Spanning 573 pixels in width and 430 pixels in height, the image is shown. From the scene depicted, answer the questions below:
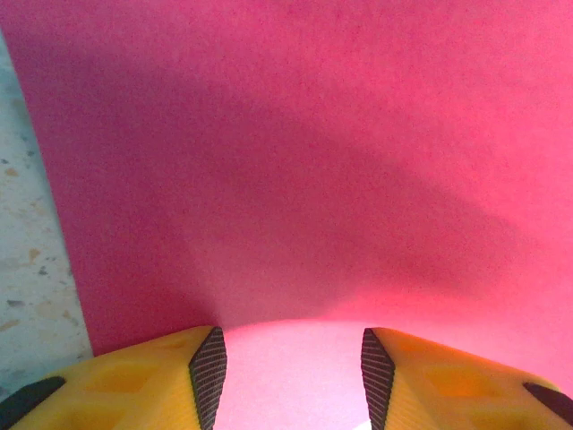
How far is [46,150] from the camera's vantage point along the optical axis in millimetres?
64

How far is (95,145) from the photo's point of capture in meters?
0.068

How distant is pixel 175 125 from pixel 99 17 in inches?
0.93

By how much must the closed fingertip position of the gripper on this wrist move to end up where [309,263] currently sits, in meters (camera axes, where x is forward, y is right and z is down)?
(0.014, 0.006, -0.019)

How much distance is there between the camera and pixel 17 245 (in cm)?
6.4

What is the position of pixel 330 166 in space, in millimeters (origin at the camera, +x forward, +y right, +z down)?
(102, 13, -14)

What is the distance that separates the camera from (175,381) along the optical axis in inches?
2.45

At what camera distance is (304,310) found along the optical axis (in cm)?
11.0

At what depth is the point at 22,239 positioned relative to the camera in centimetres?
6.4

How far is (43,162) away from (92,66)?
0.020m

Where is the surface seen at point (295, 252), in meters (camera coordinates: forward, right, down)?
(0.103, 0.003, 0.011)

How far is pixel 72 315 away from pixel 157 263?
0.020 meters

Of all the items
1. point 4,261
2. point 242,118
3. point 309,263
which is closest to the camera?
point 4,261

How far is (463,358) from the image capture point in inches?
2.74

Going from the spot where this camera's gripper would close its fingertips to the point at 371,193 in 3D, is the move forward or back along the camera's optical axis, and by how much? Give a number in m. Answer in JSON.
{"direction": "forward", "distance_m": 0.020}

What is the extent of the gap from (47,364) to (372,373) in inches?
2.79

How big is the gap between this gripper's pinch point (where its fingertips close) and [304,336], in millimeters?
21

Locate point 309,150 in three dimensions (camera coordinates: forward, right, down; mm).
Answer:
(97, 6, -18)

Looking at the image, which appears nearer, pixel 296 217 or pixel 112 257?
pixel 112 257

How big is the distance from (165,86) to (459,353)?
83 millimetres

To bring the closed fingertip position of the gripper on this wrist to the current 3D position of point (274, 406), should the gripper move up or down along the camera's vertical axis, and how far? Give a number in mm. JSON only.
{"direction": "down", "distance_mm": 27}

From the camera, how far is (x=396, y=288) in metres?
0.130

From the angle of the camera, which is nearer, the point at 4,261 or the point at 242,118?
the point at 4,261

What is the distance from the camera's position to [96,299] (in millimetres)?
74

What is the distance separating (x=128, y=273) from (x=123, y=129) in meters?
0.031

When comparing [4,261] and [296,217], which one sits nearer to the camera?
[4,261]

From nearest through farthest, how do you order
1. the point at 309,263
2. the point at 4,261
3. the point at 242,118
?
the point at 4,261 → the point at 242,118 → the point at 309,263
